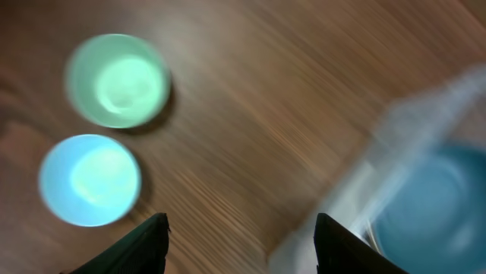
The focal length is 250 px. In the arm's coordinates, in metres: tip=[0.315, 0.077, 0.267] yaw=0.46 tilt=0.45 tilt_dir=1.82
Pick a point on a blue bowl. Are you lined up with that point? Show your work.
Blue bowl: at (89, 183)
Going straight down, the gripper lands at: (223, 157)
Gap right in the image ≈ -0.193 m
Gap up in the image ≈ -0.037 m
Image right, in the arm's axes = (cos(yaw), sin(yaw)) = (cos(0.46), sin(0.46)) = (0.896, 0.444)
Image up, in the arm's axes = (-sin(yaw), cos(yaw)) = (-0.444, 0.896)
Move = gap right × image right + gap up × image up = -0.193 × (0.896, 0.444) + (-0.037) × (-0.444, 0.896) = (-0.157, -0.119) m
Goal = tip + move = (0.315, 0.077) + (-0.157, -0.119) = (0.158, -0.042) m
Distance to move = √((-0.157)² + (-0.119)²) = 0.197 m
Lined up (within 0.02 m)? 0.197 ≥ 0.02, so no
